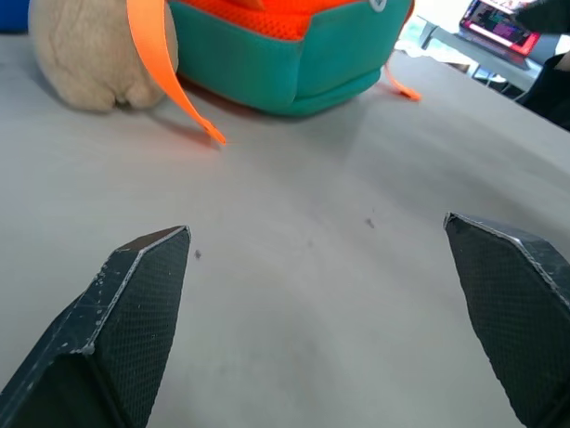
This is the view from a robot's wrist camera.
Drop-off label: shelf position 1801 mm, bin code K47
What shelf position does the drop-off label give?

The label gives a shelf position of 1801 mm.

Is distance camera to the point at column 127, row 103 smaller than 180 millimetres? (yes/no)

No.

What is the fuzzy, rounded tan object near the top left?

It looks like part of a plush toy.

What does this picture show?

A close view across a grey tabletop shows two dark gripper fingers in front, with a tan plush-looking object and a teal and orange bag behind them.

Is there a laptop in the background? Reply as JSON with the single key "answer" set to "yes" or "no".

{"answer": "yes"}

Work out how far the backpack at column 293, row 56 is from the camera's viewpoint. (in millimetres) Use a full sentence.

The distance between the camera and the backpack at column 293, row 56 comes out to 240 millimetres.

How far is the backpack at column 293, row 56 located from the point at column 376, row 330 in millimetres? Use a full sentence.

Measured point to point, the backpack at column 293, row 56 and the point at column 376, row 330 are 178 millimetres apart.

